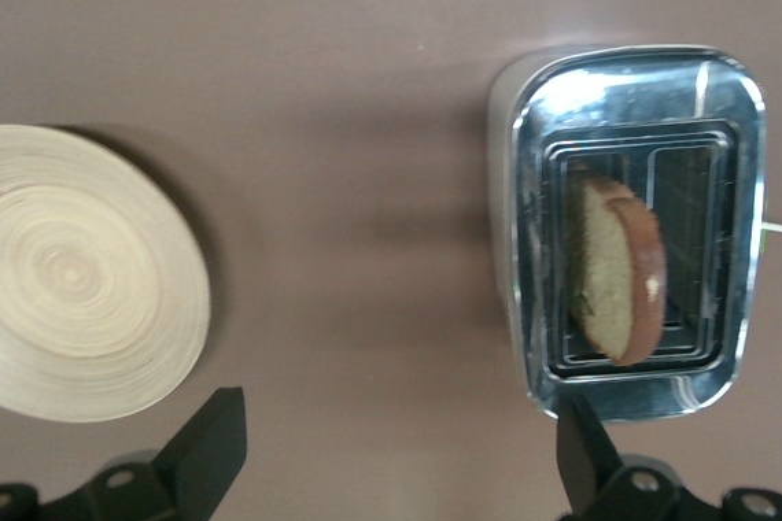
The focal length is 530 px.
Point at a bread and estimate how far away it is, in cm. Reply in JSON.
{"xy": [618, 276], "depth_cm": 29.4}
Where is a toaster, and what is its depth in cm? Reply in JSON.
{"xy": [666, 119], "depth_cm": 30.3}
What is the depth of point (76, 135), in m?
0.491
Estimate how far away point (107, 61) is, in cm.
47.2
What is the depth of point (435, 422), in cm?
57.5
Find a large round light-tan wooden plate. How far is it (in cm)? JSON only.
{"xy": [104, 294], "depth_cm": 52.7}
